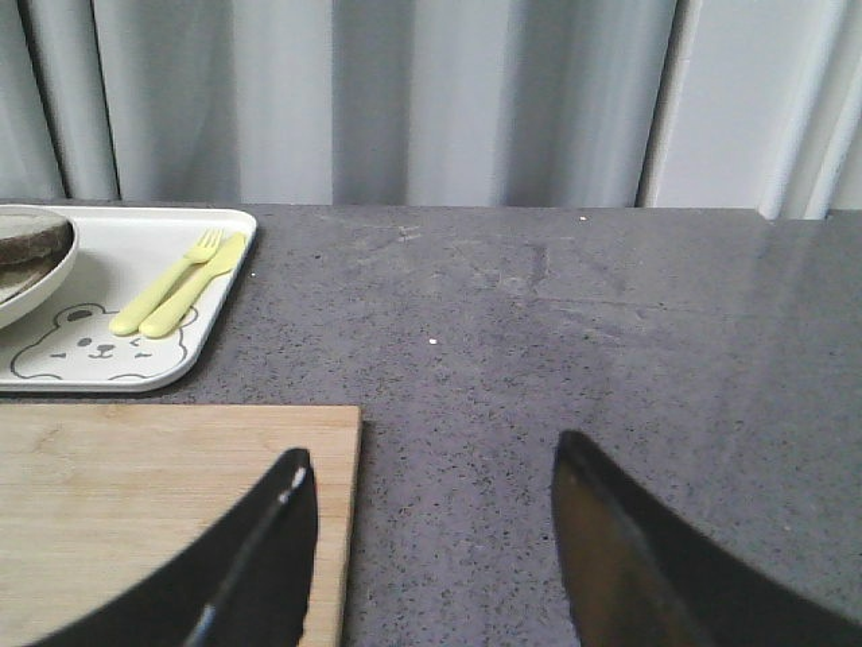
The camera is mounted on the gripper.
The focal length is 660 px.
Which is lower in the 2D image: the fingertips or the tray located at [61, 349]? The fingertips.
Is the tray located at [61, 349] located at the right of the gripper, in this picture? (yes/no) No.
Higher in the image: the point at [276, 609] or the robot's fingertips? The robot's fingertips.
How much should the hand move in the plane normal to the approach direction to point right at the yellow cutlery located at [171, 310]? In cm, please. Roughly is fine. Left by 20 centimetres and down by 11 centimetres.
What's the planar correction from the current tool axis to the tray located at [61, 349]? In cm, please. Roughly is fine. Left by 26 centimetres and down by 12 centimetres.
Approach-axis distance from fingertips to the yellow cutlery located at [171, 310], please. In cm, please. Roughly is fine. 37 centimetres.
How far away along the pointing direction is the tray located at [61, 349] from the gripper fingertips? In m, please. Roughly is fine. 0.32 metres.
